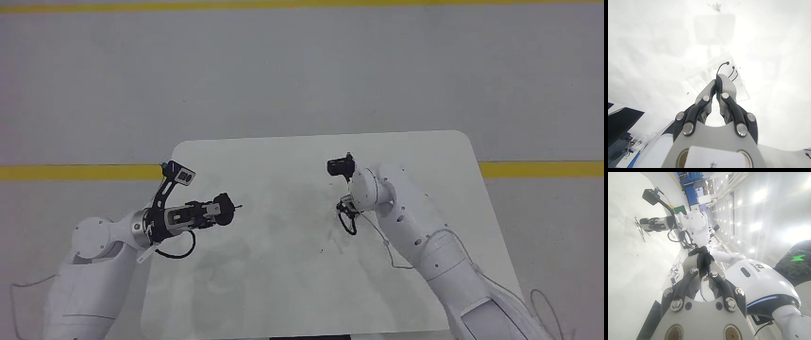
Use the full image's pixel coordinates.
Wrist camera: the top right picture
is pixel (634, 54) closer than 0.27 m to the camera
yes
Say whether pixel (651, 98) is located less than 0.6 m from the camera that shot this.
yes
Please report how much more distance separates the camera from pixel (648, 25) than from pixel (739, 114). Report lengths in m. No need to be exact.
0.07 m
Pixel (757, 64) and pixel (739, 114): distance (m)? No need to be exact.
0.11 m
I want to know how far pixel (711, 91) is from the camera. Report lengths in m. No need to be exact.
0.10 m
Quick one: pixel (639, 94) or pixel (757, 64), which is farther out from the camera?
pixel (639, 94)
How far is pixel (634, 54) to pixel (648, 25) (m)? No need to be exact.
0.09 m
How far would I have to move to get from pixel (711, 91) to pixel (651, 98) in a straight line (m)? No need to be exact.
0.28 m
